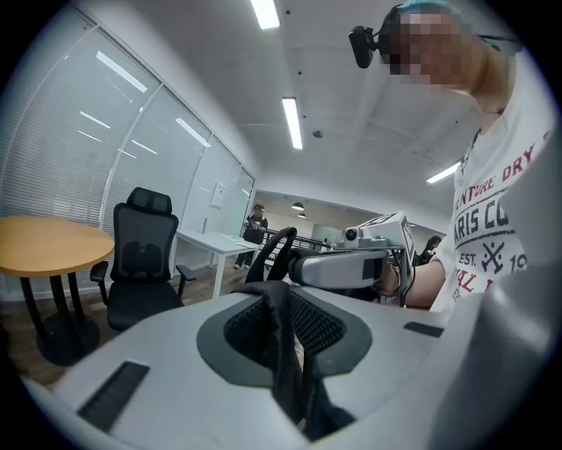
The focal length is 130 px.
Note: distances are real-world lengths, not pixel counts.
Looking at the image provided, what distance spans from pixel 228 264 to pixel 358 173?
3988 millimetres

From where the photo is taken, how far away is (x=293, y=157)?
3.467 m

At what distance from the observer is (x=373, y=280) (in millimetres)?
121

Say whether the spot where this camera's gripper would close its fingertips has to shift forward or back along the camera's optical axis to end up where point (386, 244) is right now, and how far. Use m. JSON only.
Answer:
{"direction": "forward", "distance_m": 0.027}

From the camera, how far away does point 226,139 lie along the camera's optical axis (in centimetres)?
207.0

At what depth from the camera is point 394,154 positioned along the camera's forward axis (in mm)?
2440

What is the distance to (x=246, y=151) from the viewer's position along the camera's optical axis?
9.058 feet

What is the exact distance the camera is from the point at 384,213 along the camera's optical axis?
2.916 meters

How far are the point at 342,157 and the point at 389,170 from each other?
4.481 ft

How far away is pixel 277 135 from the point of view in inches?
107.02

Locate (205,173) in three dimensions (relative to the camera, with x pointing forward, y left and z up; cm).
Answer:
(187.8, 120.8, 79.7)

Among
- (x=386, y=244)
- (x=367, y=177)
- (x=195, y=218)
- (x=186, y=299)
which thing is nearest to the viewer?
(x=386, y=244)

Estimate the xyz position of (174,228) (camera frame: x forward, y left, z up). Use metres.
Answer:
(0.917, 0.882, -0.039)

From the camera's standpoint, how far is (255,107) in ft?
6.842

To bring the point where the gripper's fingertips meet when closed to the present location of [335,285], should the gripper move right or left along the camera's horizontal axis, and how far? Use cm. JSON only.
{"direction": "right", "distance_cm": 4.1}

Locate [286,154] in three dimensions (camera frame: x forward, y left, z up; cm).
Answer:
(343.2, -14.3, 192.2)

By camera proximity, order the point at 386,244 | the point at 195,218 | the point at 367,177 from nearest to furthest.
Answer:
the point at 386,244 → the point at 195,218 → the point at 367,177

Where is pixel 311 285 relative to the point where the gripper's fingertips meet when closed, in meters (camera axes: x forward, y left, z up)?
(-0.003, -0.018, 0.000)

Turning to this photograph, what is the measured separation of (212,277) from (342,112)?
3.846 metres

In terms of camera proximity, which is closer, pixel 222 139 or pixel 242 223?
pixel 222 139

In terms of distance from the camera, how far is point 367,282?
4.64 inches

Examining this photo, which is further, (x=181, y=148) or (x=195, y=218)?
(x=195, y=218)

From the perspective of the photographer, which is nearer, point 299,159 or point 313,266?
point 313,266

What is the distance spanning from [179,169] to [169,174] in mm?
161

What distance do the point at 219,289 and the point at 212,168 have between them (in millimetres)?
1848

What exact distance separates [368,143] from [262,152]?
2.723 m

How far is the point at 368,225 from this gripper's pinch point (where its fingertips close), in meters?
0.145
